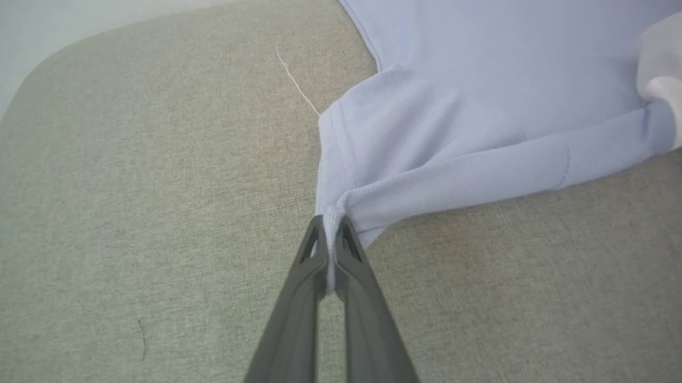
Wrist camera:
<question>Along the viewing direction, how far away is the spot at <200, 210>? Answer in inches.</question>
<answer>I'd estimate 6.6 inches.</answer>
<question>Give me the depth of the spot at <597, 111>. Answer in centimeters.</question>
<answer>I'd estimate 16.8 centimeters.</answer>
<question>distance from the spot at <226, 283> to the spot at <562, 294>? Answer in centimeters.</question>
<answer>They're about 18.6 centimeters apart.</answer>
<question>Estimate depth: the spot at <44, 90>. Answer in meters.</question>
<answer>Roughly 0.257 meters.</answer>
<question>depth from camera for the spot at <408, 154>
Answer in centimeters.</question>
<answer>It's 15.7 centimeters away.</answer>
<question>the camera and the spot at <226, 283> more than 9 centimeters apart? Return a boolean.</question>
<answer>true</answer>
